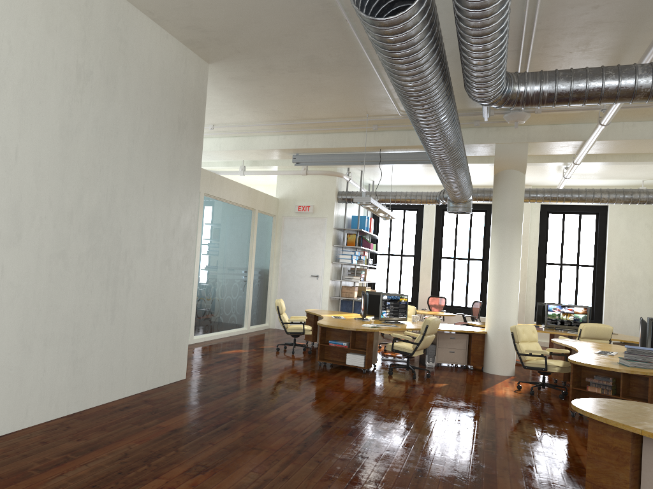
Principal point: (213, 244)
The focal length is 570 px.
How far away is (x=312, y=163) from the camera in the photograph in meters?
12.2

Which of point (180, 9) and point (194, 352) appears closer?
point (180, 9)

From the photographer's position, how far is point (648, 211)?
1469cm

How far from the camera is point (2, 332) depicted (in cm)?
486

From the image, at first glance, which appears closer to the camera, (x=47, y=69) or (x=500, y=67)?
(x=500, y=67)

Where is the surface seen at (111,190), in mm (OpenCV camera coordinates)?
(-1103, -592, 6140)

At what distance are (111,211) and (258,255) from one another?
857cm

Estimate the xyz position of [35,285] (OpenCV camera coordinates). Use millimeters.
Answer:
(-1632, 377, 5181)

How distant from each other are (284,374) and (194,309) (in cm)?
305

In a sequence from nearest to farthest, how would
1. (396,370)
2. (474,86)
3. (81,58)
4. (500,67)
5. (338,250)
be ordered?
1. (500,67)
2. (474,86)
3. (81,58)
4. (396,370)
5. (338,250)

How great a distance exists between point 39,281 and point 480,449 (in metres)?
4.55

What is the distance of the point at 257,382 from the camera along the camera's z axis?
791 cm

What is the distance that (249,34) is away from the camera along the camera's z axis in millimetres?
6866

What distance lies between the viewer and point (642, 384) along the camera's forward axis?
6809mm

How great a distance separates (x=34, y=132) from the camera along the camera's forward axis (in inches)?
200

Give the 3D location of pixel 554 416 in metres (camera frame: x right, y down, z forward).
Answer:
(4.34, 2.19, 7.19)

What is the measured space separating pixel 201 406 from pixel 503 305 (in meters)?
6.58

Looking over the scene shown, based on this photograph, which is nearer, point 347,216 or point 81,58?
point 81,58

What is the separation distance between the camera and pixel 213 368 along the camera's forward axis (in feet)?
28.8

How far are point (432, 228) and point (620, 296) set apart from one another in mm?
4997

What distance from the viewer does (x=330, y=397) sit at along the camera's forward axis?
24.0 feet

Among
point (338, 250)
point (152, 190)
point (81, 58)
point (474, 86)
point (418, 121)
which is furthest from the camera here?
point (338, 250)

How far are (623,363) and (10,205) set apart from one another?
7.39 m
